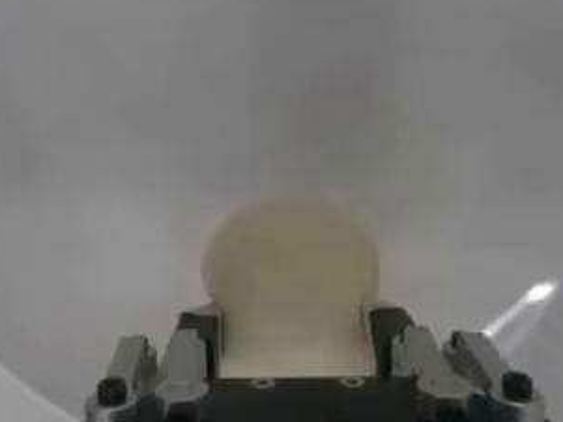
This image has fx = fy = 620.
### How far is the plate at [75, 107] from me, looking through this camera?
about 24.9 centimeters

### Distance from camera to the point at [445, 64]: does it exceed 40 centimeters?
no

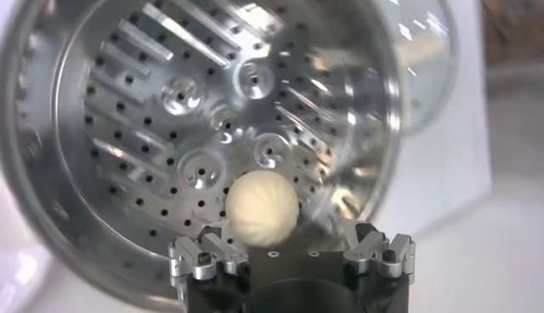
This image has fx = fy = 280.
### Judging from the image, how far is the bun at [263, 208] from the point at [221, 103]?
about 10.9 centimeters

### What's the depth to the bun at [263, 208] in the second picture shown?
about 24.1 centimeters

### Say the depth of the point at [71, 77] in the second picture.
about 22.2 centimeters

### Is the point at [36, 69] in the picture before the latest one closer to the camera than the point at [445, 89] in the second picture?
yes

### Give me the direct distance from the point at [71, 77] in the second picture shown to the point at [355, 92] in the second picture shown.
about 25.8 centimeters

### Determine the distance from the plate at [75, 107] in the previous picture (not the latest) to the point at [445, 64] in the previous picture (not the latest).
about 16.1 centimeters

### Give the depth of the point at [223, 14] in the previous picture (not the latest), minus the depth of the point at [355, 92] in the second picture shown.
-4.3 centimeters

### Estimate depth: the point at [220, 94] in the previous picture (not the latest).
about 26.0 centimeters

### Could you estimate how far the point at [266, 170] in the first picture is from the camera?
about 27.0 centimeters

